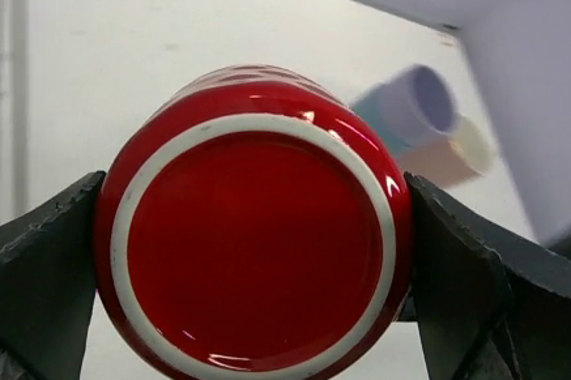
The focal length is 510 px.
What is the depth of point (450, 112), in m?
0.541
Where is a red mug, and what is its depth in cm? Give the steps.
Pixel: (254, 226)
Endpoints: (138, 354), (367, 126)
Size in the image = sqrt((367 - 138)^2 + (354 - 126)^2) = 323 px
Real size: about 7.5 cm
Depth = focal length * real size / size in the image = 510 * 7.5 / 323 = 11.8 cm
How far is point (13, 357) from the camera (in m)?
0.079
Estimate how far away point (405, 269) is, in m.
0.120
